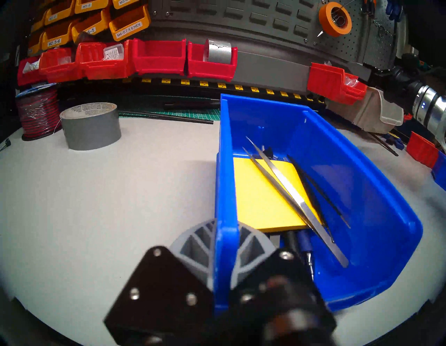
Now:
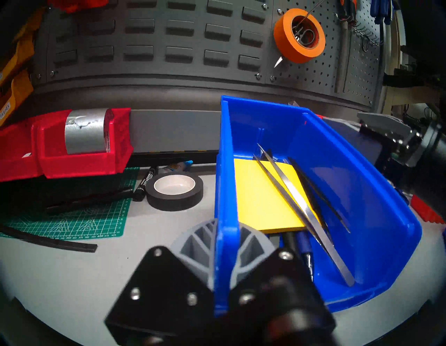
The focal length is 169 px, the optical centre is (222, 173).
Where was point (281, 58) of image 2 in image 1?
[322, 31]
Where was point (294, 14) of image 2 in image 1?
[333, 5]
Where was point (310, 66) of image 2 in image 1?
[340, 40]
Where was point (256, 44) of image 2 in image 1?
[307, 20]
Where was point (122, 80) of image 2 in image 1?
[219, 29]
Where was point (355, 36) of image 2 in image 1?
[373, 25]
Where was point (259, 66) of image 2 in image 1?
[307, 34]
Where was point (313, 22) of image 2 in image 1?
[345, 12]
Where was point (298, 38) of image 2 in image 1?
[334, 21]
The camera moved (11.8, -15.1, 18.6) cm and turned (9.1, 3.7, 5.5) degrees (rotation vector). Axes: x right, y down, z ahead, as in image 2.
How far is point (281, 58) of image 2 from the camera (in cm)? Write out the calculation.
Same point in image 1: (322, 31)
Lens distortion: too large to triangulate
Depth by eye ≈ 33.4 cm
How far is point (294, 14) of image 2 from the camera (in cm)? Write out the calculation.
Same point in image 1: (333, 5)
Lens distortion: too large to triangulate
Depth by eye ≈ 28.0 cm
